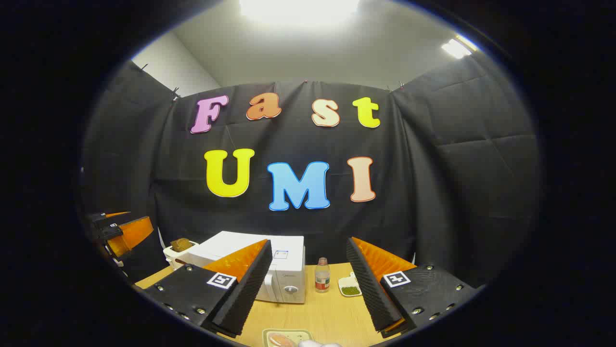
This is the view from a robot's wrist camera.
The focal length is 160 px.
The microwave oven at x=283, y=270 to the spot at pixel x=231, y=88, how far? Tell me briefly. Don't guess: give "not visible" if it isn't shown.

roughly 49.4 inches

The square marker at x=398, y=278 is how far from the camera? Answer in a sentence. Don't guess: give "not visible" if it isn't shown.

That's 2.4 inches.

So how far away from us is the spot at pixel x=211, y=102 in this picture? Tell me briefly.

Roughly 32.3 inches from the viewpoint.

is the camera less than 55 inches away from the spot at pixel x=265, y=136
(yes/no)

Yes

